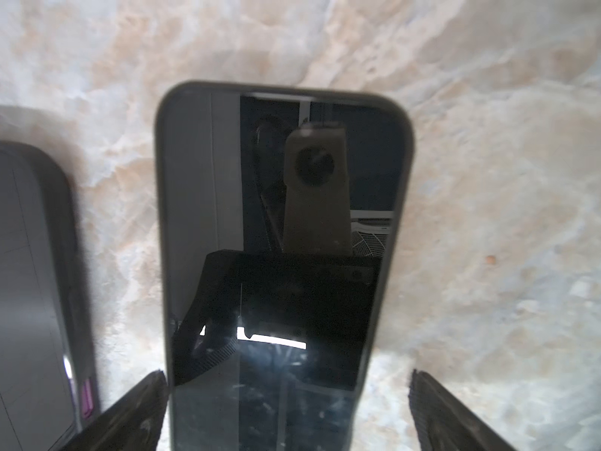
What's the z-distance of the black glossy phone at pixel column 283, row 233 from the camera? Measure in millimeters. 83 mm
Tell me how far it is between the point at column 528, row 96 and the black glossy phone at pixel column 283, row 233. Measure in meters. 0.081 m
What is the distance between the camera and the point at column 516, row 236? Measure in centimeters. 8.8 cm
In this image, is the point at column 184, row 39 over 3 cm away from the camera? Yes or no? Yes
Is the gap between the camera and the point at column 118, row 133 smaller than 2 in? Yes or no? No
